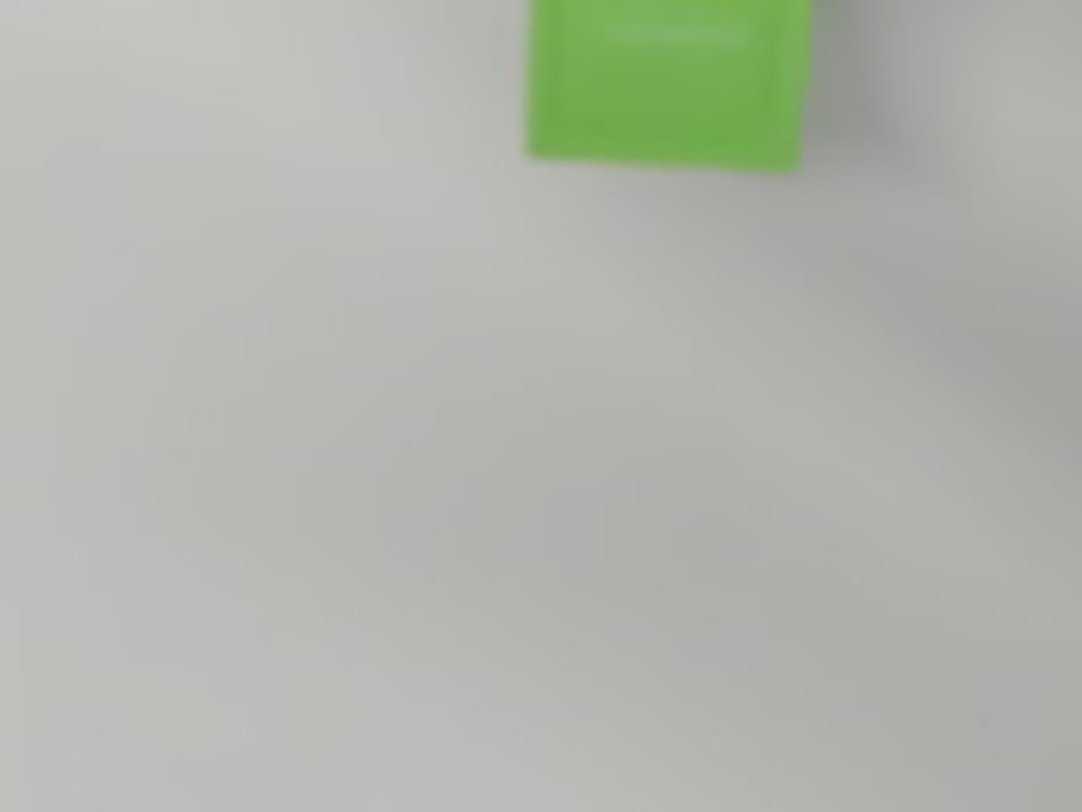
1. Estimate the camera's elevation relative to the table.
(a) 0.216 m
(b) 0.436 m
b
